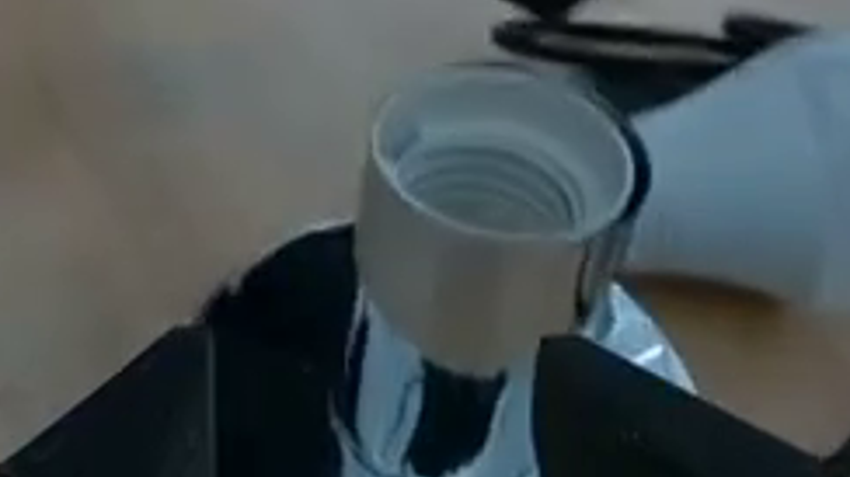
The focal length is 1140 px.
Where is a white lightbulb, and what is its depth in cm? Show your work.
Pixel: (830, 161)
Edges: (814, 304), (828, 36)
Span in pixels = sqrt((828 - 814)^2 + (304 - 36)^2) = 268 px
Real span: about 5.6 cm
Distance = focal length * real span / span in pixels = 1140 * 5.6 / 268 = 23.8 cm
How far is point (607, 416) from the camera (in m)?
0.087
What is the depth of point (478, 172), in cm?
17.3
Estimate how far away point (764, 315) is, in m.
0.247
